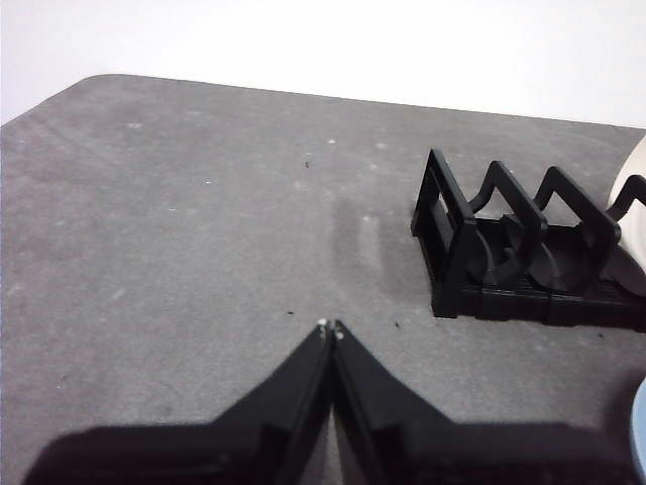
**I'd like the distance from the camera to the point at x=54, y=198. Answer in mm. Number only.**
386

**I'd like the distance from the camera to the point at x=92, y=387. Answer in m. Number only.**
0.240

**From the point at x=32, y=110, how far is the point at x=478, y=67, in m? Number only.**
0.623

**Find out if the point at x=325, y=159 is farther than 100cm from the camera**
No

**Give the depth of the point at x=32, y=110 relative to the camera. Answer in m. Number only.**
0.547

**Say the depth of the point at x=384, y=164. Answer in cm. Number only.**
52.9

